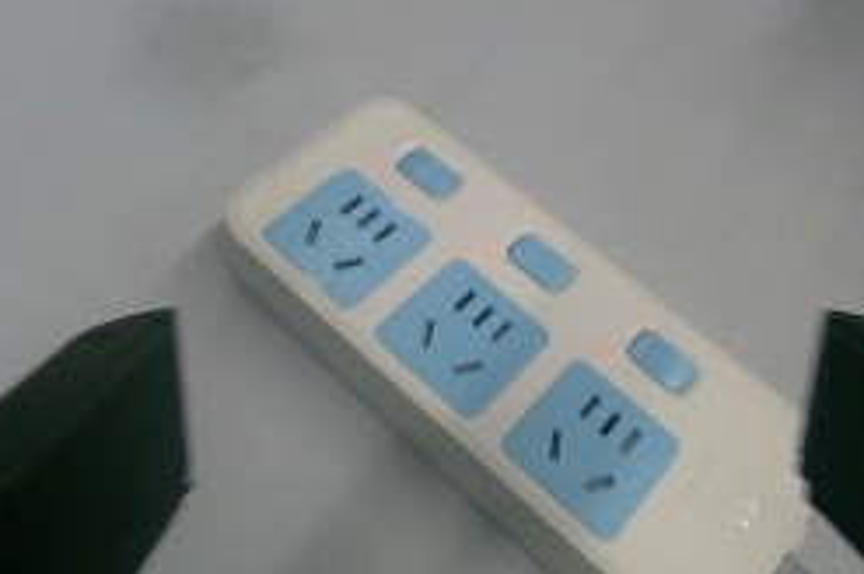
**Question:** Would moving the blue button seen at 655,355 a bit to the right, as the camera sees it, bring it sideways closer to the socket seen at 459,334?
**Answer:** no

**Question:** If the blue button seen at 655,355 should be pushed away from the socket, do the fingers go on its right or left side in the camera image?
**Answer:** left

